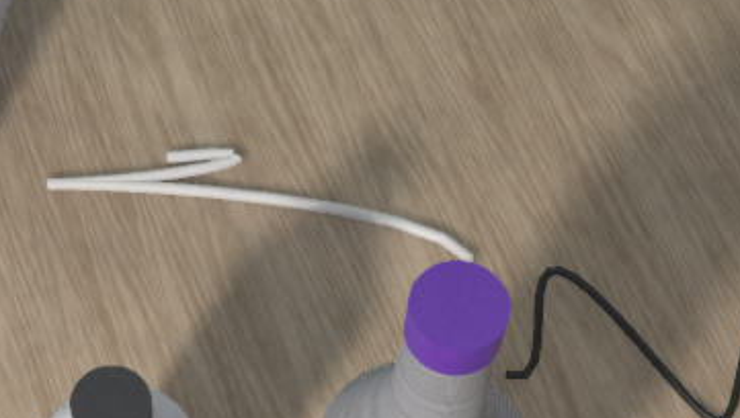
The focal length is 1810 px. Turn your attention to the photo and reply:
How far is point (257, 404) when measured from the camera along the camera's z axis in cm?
83.9

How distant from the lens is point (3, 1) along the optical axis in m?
0.93

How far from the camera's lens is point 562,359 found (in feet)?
2.83

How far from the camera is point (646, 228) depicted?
2.956 feet

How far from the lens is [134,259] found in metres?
0.87
